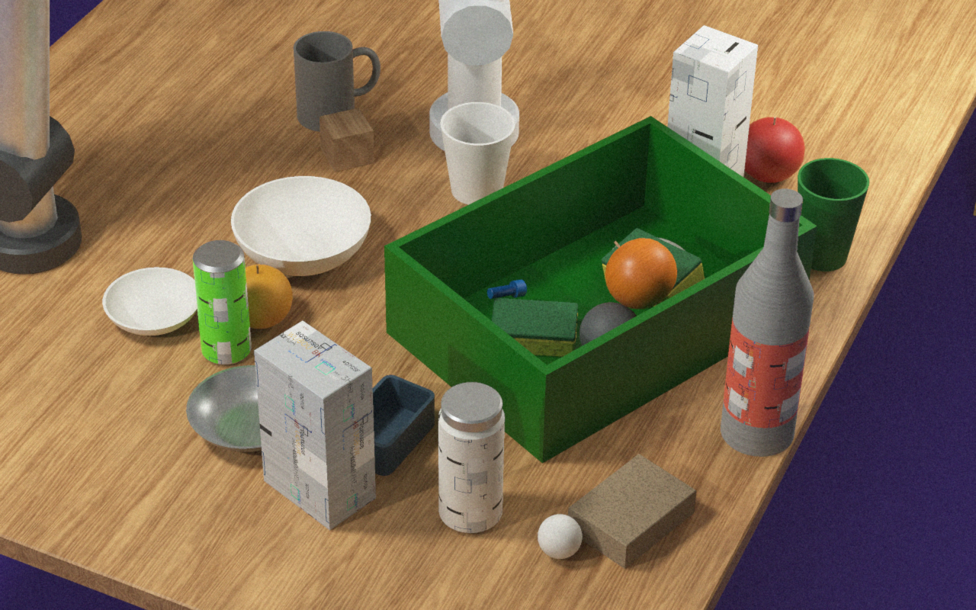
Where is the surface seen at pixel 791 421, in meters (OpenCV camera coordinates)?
(0.307, 0.118, 2.195)

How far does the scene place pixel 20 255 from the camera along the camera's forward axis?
2.40 meters

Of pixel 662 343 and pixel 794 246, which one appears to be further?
pixel 662 343

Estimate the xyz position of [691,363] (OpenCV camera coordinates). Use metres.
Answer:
(0.214, 0.061, 2.285)

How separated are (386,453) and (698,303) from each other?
35.8cm

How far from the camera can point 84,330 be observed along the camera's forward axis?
2.35 metres

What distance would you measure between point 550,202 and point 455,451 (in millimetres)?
447

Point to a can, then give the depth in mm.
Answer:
[222, 302], 2245 mm

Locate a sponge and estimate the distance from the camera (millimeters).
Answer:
[538,324], 2314 millimeters

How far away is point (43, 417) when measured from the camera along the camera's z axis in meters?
2.24

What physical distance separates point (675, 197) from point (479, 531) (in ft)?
1.77

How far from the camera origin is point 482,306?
2381 millimetres

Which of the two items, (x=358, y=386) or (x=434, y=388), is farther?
(x=434, y=388)

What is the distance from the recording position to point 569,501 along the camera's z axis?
215.7 centimetres

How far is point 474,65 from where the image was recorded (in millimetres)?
2534

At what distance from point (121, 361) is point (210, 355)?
9.6 cm

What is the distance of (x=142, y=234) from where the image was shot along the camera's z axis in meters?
2.48

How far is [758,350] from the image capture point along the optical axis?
2121 mm
